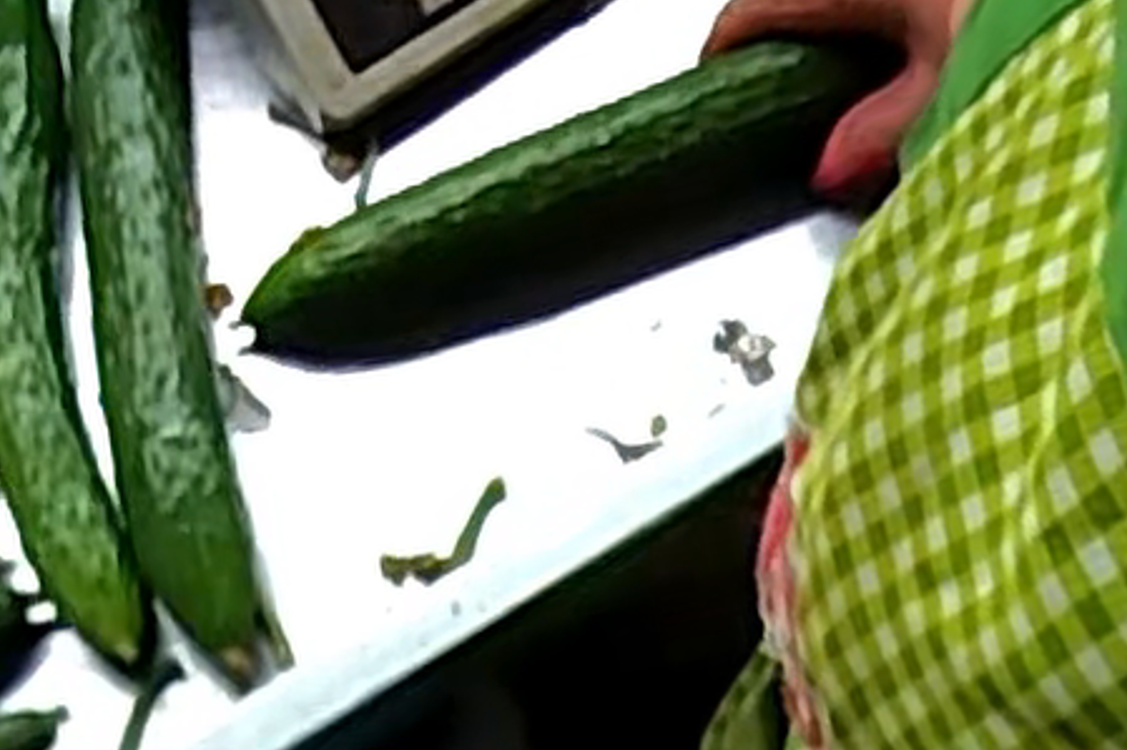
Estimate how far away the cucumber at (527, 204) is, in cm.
57.4
